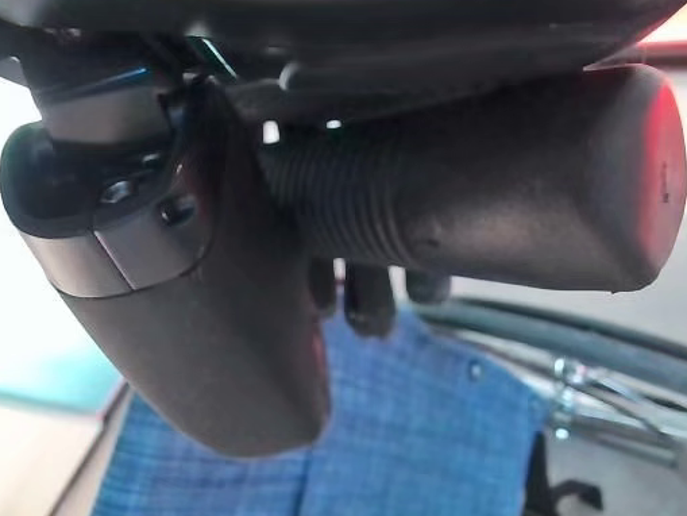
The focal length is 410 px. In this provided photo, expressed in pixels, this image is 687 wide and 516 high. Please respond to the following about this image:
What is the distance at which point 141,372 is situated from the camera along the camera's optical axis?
2.68 inches

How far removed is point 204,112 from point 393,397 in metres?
0.32

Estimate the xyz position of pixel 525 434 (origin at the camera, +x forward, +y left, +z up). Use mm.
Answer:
(460, -194, -189)

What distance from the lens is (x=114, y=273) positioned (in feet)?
0.18

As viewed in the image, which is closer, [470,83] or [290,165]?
[470,83]

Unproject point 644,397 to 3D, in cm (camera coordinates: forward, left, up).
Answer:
(50.3, -34.6, -16.1)

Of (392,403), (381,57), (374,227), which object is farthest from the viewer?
(392,403)

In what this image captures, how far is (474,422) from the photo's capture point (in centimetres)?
40.7

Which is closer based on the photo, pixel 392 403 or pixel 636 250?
pixel 636 250

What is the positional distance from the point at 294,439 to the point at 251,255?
0.04 m

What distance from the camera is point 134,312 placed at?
60mm

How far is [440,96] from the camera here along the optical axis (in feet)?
0.23

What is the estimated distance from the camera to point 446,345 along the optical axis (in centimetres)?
39.3

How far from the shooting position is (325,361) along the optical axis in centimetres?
9.5

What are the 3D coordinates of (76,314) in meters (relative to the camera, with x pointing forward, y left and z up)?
(0.060, 0.041, -0.009)

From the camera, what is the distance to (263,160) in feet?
0.29

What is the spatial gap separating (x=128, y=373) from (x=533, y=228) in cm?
7.1

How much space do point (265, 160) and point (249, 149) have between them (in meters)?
0.02

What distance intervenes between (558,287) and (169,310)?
0.210 feet

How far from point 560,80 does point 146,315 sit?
7.3 cm

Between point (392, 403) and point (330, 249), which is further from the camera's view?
point (392, 403)

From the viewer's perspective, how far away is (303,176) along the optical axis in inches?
3.25

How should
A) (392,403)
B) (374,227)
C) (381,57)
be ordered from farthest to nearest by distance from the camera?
1. (392,403)
2. (374,227)
3. (381,57)
